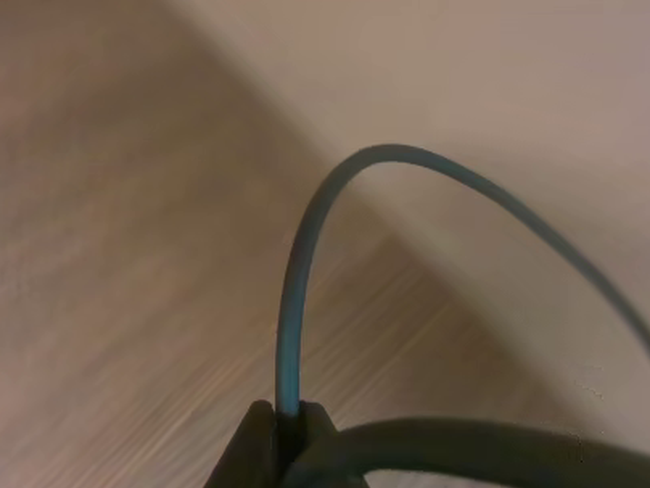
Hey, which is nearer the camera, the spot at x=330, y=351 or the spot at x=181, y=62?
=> The spot at x=330, y=351, I think.
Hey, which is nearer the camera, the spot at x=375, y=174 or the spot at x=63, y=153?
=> The spot at x=63, y=153, I think.
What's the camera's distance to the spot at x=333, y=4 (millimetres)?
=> Maybe 304 mm.
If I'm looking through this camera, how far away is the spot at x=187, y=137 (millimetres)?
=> About 322 mm.
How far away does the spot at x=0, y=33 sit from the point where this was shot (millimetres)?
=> The depth is 307 mm.
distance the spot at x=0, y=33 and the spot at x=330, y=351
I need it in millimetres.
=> Best guess: 280 mm.
